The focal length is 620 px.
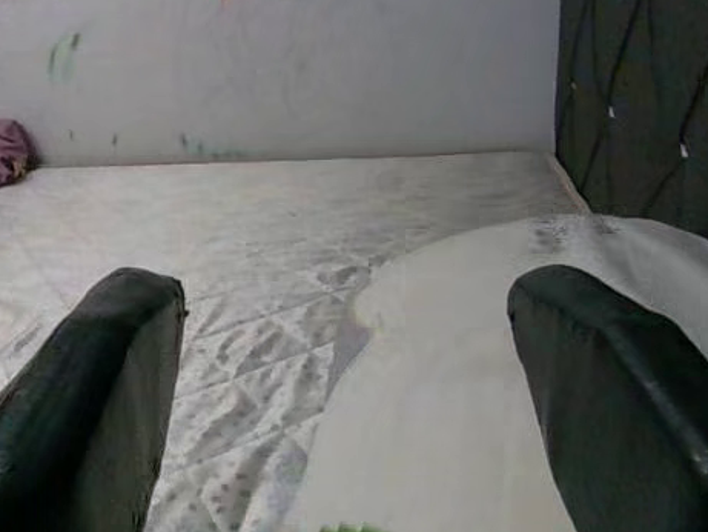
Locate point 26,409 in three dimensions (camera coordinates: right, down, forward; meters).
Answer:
(-0.032, 0.014, 0.060)

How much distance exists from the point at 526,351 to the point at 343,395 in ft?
0.99

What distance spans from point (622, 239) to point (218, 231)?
688 mm

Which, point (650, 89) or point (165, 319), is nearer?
point (165, 319)

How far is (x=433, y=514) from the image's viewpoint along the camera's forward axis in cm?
26.4

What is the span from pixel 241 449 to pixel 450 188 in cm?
70.5

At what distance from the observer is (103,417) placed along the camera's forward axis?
0.208 ft

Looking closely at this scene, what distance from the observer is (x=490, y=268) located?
0.44 meters

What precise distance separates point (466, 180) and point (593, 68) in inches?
11.37

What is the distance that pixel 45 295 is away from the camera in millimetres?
821

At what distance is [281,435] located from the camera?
544mm

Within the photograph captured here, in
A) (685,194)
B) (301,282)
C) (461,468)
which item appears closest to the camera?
(461,468)

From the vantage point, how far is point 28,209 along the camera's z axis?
119.2 cm

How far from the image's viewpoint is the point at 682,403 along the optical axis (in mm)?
67

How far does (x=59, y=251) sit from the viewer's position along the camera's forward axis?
967 millimetres

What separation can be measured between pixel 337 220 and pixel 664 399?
37.48 inches

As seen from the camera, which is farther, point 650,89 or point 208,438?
point 650,89

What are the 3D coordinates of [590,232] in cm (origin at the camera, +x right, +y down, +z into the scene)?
(17.3, -2.5, 47.4)

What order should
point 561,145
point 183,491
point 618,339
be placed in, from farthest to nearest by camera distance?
point 561,145, point 183,491, point 618,339

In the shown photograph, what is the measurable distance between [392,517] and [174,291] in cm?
21.4

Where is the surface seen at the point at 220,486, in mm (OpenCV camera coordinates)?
(-106, 174, 492)

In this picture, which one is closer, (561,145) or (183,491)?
(183,491)

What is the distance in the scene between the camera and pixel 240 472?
50.4cm
